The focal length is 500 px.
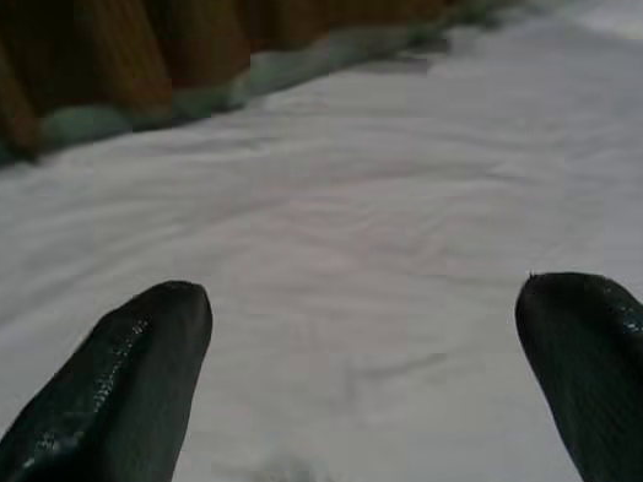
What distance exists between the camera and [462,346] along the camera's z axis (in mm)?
442

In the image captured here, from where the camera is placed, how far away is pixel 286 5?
0.870 meters

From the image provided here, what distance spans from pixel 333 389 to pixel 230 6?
2.146 ft

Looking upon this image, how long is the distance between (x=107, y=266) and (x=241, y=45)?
45.9cm

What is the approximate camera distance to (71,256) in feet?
1.993

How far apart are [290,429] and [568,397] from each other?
0.334 meters

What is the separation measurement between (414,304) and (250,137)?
0.453 m

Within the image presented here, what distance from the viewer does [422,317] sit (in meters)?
0.476

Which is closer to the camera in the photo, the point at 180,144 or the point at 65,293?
the point at 65,293

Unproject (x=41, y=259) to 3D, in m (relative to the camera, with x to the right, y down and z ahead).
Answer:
(-0.342, 0.023, 0.610)

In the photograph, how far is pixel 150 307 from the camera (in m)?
0.081

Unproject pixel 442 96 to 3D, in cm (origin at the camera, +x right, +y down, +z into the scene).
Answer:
(21.6, -25.8, 88.7)

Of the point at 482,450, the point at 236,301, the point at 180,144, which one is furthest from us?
the point at 180,144

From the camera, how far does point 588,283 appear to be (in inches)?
3.25

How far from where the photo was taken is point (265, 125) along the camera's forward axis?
2.787 ft

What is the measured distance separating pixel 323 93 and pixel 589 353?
2.938 feet

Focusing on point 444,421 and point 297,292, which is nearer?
point 444,421

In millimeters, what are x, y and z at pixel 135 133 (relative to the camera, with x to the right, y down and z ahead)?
(-311, -181, 842)

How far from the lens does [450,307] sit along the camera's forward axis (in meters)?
0.484

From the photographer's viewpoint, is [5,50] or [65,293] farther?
[5,50]

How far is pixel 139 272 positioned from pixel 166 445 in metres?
0.524

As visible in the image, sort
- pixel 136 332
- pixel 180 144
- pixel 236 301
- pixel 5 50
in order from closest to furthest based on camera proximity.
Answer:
pixel 136 332, pixel 236 301, pixel 5 50, pixel 180 144

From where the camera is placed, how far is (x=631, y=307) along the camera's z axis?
73 mm
